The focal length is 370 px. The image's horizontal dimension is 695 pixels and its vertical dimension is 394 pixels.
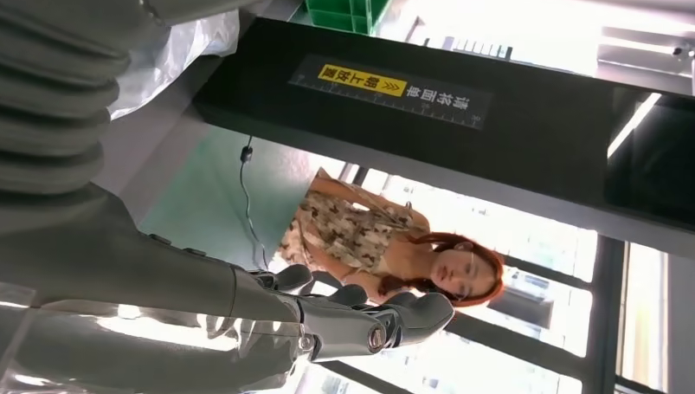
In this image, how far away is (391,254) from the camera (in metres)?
1.13

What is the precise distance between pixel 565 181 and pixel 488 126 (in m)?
0.07

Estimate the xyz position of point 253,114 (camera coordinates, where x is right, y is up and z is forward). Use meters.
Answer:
(-0.091, 0.080, 0.363)

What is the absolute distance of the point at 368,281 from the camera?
111.7cm

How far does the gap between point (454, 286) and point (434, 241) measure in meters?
0.16

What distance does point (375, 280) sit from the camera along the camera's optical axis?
111.7 cm

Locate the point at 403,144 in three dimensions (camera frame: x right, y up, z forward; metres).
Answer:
(0.049, 0.045, 0.321)

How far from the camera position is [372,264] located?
1.13m

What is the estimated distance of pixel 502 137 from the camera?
309 millimetres

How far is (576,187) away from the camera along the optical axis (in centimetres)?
27.8

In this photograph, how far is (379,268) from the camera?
1125mm

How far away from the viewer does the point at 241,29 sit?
42.5cm

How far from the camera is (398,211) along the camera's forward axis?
1.17 meters

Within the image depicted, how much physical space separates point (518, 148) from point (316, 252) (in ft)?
2.99

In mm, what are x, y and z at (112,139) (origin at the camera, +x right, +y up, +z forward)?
(-196, 48, 312)
